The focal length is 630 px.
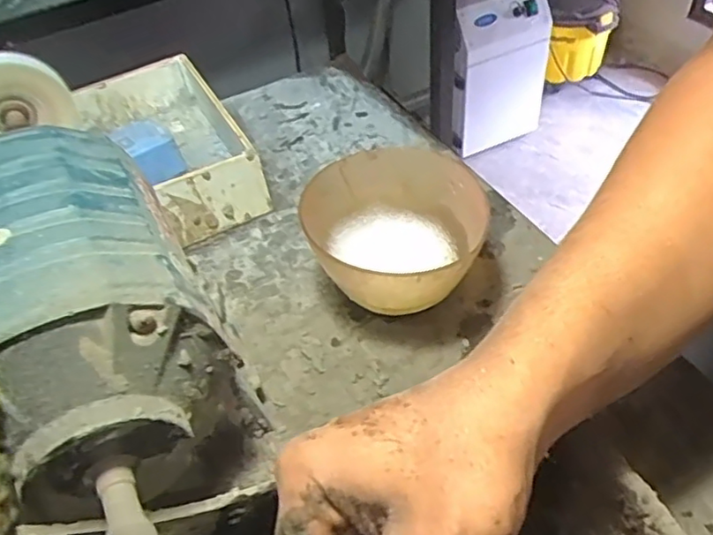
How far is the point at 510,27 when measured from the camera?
1474mm

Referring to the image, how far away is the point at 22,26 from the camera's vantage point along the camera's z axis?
0.873 meters

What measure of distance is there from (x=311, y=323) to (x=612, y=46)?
5.617ft

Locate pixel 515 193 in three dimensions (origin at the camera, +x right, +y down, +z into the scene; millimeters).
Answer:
(406, -188, 1612)

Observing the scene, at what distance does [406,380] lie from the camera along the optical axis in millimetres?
429

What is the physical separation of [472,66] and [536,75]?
23.3 cm

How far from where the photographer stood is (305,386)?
17.05 inches

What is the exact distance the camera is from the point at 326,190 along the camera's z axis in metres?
0.457

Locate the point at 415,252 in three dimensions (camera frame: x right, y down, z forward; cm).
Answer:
(4.2, -1.0, 45.1)

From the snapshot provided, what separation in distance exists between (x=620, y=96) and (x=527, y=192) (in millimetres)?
465

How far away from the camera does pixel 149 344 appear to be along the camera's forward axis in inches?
10.45

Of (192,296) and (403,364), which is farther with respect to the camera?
(403,364)

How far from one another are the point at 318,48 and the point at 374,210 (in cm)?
139.1

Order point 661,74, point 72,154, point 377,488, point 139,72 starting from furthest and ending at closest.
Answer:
1. point 661,74
2. point 139,72
3. point 72,154
4. point 377,488

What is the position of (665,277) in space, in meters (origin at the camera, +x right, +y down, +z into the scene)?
(0.131, 0.004, 0.267)

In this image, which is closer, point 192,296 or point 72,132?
point 192,296

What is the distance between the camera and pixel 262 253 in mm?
519

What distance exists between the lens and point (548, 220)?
1564mm

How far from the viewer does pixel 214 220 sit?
52.6cm

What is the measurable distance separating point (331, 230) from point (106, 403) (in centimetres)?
23.7

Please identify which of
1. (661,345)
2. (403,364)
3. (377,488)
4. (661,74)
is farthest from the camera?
(661,74)

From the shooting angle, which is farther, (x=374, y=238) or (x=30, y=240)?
(x=374, y=238)

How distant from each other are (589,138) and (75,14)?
131.4 centimetres
